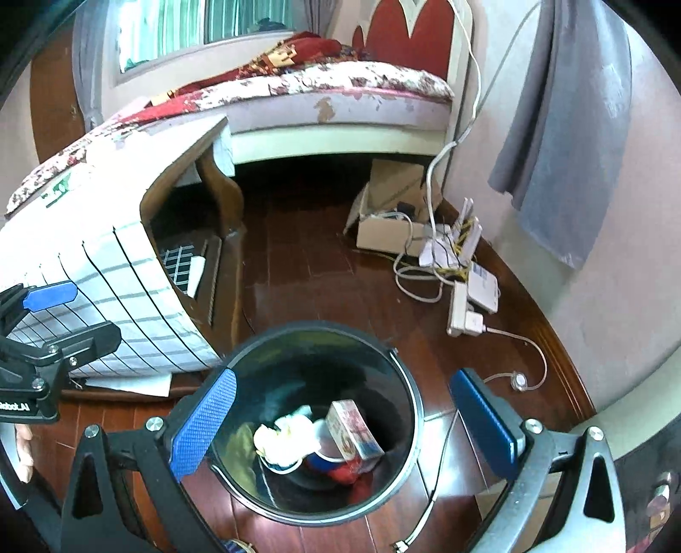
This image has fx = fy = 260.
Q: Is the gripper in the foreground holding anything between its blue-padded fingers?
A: No, it looks open and isn't gripping anything
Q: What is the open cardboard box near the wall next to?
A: White cables and power strips
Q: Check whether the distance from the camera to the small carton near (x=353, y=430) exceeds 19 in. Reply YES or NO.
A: NO
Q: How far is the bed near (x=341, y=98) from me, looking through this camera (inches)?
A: 23 in
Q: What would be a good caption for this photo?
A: A robot gripper reaches over a black bin in a bedroom with a dark wooden floor.
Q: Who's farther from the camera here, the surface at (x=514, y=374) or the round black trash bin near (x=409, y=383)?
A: The surface at (x=514, y=374)
